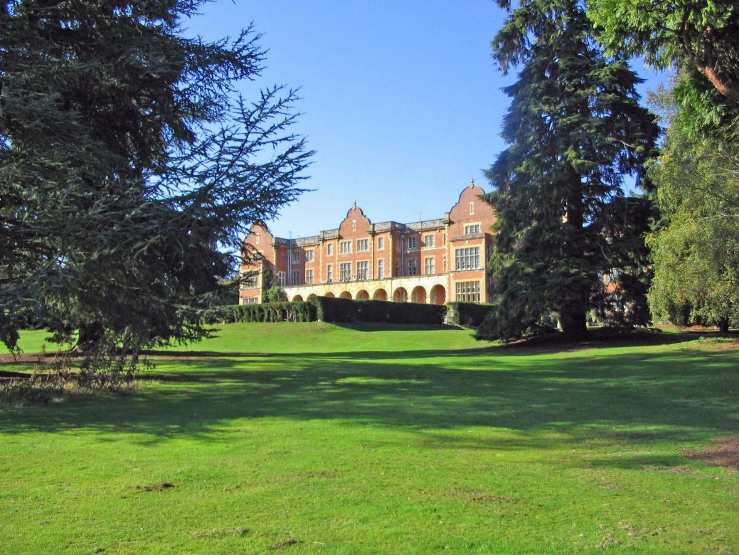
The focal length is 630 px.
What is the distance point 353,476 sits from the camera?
666 centimetres

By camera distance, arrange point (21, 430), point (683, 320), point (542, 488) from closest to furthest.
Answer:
1. point (542, 488)
2. point (21, 430)
3. point (683, 320)

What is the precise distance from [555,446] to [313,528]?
4.77m

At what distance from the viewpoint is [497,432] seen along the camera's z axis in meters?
9.58

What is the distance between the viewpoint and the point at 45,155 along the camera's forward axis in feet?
25.5

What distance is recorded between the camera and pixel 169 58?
1012 centimetres

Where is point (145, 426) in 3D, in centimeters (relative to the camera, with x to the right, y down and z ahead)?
(-344, 229, 962)

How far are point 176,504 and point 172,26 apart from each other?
9823mm

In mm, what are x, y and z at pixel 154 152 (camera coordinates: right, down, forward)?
(-4328, -2527, 12617)

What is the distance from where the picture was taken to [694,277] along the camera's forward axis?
1873cm

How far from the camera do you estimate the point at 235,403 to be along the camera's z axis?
12164mm

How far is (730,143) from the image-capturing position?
1337 cm

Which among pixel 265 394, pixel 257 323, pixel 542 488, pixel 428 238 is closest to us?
pixel 542 488

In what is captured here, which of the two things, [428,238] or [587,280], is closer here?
[587,280]

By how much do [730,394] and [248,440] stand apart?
9.94 m

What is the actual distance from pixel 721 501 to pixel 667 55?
8.72 meters

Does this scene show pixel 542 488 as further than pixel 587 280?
No

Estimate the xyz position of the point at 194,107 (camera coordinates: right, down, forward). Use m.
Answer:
(-3.20, -3.09, 11.41)

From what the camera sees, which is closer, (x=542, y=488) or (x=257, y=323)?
(x=542, y=488)

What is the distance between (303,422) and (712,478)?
586 centimetres

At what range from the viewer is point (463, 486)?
20.8 feet

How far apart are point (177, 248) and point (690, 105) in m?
10.6

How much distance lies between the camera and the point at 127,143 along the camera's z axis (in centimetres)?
1196
